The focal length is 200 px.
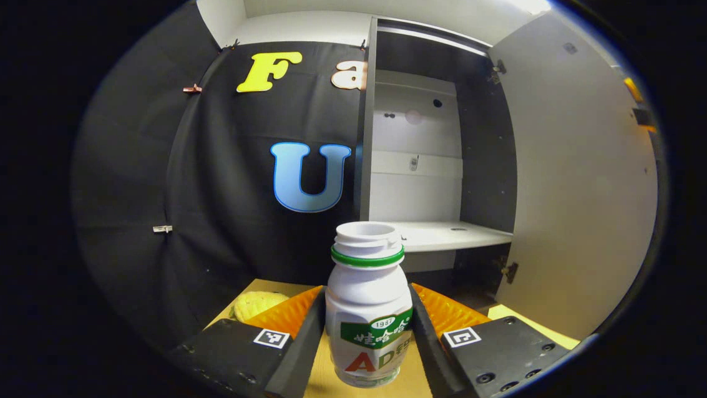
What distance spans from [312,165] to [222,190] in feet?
1.302

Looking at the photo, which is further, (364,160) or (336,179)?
(336,179)

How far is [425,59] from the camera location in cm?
46.9

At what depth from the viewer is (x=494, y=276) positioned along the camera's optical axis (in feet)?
1.270

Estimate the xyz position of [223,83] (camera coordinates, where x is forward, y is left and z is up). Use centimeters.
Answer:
(65.9, 64.7, 62.6)

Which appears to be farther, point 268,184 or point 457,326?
point 268,184

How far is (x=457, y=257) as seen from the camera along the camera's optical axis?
59.8 centimetres

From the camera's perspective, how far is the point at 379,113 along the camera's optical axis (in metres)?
0.600

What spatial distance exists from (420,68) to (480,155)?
1.359 ft

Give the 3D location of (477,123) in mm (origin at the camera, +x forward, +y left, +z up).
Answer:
(507, -393, 274)

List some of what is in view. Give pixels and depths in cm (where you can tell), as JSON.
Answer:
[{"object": "open door", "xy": [579, 184]}, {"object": "cabinet", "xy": [414, 171], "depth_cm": 60.7}, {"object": "wooden table", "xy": [317, 377]}, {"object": "white bottle", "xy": [367, 290], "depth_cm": 9.4}]

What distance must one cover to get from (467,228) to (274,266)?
0.713 m

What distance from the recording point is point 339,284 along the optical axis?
0.101m

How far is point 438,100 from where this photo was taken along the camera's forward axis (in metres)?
0.612

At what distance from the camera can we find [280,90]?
2.384 feet

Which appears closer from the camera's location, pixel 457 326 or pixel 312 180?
pixel 457 326

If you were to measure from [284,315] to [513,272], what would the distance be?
472 mm

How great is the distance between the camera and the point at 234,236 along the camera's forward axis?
697 millimetres
